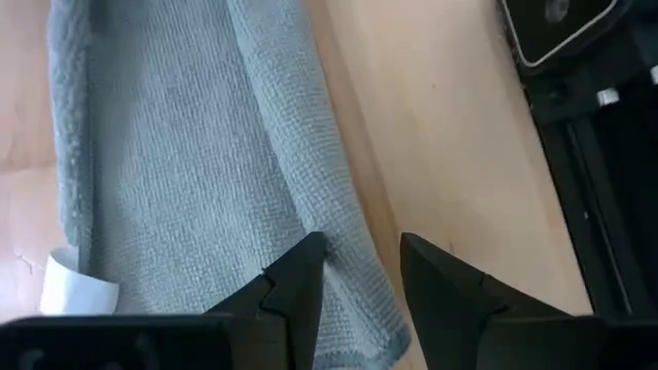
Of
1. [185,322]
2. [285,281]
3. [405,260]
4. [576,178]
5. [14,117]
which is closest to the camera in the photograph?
[185,322]

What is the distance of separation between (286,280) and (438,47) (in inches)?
5.02

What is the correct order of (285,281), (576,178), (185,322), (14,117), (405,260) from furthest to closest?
(14,117)
(576,178)
(405,260)
(285,281)
(185,322)

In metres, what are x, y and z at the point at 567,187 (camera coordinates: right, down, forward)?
(0.096, 0.000, 0.134)

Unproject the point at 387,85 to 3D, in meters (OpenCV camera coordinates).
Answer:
(0.025, -0.046, 0.150)

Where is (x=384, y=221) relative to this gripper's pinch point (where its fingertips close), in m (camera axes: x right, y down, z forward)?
(0.012, -0.005, 0.035)

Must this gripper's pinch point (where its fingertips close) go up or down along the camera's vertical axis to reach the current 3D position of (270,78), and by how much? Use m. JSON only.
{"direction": "up", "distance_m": 0.060}

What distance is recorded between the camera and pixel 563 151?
5.28 inches

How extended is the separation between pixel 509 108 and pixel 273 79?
0.101 meters

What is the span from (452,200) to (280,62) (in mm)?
91

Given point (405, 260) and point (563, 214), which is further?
point (563, 214)

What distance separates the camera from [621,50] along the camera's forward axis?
10.0 cm

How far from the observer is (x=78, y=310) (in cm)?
13.1

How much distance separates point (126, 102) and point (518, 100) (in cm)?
17.3

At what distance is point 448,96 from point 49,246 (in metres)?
0.196

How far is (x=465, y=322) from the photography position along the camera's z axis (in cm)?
6.4

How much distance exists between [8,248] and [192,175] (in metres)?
0.102

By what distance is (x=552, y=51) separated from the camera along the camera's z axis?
0.371ft

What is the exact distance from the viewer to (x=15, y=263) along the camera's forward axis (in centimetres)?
15.6

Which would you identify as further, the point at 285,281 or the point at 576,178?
the point at 576,178

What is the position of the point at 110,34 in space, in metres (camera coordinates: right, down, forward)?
(-0.103, -0.071, 0.153)

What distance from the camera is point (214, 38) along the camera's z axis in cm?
14.6

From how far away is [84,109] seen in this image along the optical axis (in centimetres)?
14.6

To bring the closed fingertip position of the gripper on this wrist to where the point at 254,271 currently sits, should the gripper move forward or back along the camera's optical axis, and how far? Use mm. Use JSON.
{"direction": "forward", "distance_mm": 22}

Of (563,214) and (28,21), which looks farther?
(28,21)

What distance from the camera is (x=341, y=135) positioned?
0.148 metres

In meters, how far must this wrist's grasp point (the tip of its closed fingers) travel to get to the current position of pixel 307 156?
0.036
